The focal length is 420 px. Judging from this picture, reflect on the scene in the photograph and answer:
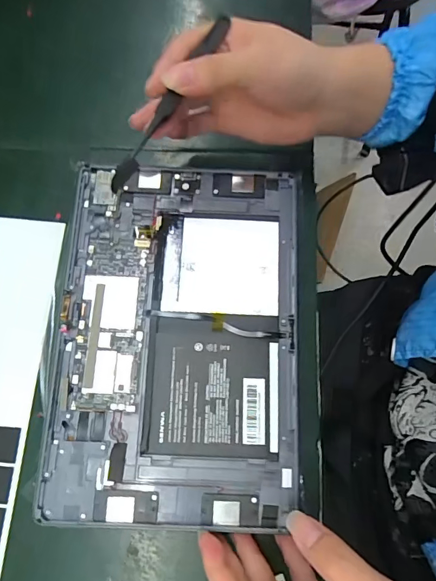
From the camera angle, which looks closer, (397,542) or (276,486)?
(276,486)

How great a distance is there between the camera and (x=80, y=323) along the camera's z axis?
29.5 centimetres

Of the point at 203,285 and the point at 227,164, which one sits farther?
the point at 227,164

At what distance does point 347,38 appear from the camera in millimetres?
1206

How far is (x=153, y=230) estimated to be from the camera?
0.318 metres

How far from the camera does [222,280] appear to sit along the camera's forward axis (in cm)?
31.1

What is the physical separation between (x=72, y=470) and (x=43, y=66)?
35.2 centimetres

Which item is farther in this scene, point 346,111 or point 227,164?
point 227,164

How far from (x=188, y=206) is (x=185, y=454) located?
0.595ft

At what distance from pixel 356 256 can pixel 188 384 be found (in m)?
0.896

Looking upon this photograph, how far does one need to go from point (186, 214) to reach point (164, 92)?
0.289ft

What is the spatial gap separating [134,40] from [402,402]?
16.84 inches

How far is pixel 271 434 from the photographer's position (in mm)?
276

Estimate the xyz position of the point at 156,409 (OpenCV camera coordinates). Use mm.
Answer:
(-42, 81, 279)

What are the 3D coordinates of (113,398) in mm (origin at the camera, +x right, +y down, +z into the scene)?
(-71, 73, 281)

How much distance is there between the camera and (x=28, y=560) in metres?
0.275

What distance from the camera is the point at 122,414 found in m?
0.278

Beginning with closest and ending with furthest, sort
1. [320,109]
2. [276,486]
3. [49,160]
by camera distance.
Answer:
[276,486], [320,109], [49,160]

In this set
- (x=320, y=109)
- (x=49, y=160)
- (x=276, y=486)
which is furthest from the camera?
(x=49, y=160)

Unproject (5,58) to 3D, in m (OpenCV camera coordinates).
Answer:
(-0.189, -0.205, 0.386)

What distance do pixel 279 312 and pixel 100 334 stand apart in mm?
127

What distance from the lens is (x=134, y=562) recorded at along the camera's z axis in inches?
10.78

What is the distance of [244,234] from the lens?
0.321 meters
